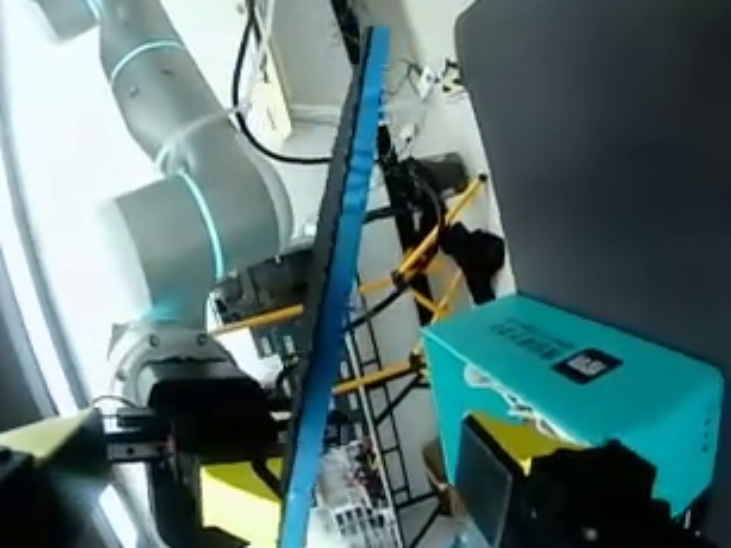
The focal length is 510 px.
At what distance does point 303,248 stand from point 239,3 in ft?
5.54

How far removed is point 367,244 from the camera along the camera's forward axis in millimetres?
3317

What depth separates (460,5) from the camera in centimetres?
188.5

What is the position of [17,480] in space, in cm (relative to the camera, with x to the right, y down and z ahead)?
(-5.6, 3.6, 6.3)

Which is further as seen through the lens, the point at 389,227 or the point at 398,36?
the point at 389,227

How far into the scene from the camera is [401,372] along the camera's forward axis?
10.527 feet

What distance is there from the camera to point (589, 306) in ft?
1.83

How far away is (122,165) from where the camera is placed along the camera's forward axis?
9.386 ft

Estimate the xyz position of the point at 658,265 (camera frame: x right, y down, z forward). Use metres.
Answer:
(0.286, -0.003, 0.427)

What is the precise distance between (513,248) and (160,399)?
22.21 inches

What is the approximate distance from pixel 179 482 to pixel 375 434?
9.403 feet

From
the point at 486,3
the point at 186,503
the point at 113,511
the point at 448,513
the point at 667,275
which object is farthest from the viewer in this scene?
the point at 448,513

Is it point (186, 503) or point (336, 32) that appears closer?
point (186, 503)

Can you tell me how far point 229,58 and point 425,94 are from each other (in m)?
1.31

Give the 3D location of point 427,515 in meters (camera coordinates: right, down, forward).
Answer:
(0.535, 1.845, 3.531)

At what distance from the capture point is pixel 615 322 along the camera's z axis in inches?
20.27

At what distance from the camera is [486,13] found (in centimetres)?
55.2

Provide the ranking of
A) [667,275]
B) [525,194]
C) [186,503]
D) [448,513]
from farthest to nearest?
[448,513], [525,194], [667,275], [186,503]

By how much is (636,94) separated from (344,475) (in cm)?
340.3

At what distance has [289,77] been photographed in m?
3.09

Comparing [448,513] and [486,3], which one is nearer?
[486,3]

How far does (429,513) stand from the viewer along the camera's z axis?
353.6 centimetres

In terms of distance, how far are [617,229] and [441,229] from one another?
1.99 metres
